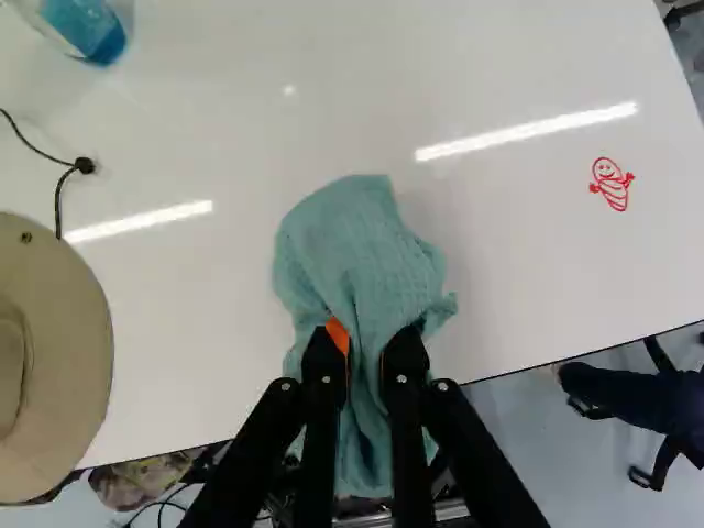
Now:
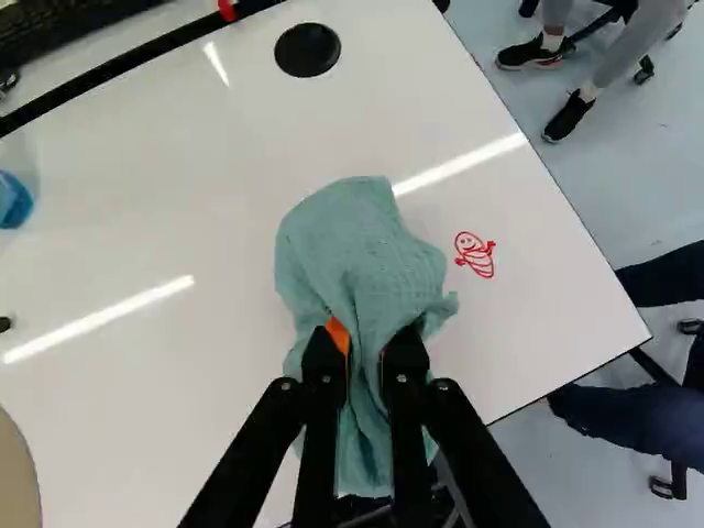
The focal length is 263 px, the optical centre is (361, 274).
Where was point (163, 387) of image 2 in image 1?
[259, 258]
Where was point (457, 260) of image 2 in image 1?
[591, 186]
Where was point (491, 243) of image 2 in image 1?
[629, 175]
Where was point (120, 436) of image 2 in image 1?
[209, 297]
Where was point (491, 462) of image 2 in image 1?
on the gripper
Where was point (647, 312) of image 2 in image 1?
hidden
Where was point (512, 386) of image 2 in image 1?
[617, 324]
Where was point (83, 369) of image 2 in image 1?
[173, 225]
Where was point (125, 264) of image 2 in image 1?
[228, 123]
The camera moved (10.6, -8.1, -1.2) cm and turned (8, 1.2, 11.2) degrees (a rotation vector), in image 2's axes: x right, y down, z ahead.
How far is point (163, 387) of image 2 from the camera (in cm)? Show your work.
Match in image 1: (259, 258)
Lens distortion: small
With the camera's turn undone = (259, 258) rotated by (-8, -1.2, -11.2) degrees = (254, 316)
Shift in x = 254 - 163 = 91 px
Pixels from centre = 254 - 361 = -107 px
Depth = (focal length × move right - pixels from centre × move ahead) / shift = (263 × 10.6 - (-107) × (-1.2)) / 91 = (2787.8 - 128.4) / 91 = 2659.4 / 91 = 29.2 cm
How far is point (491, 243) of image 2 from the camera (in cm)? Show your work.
Match in image 1: (629, 175)
Lens distortion: too large to triangulate
Estimated depth ≈ 29.8 cm
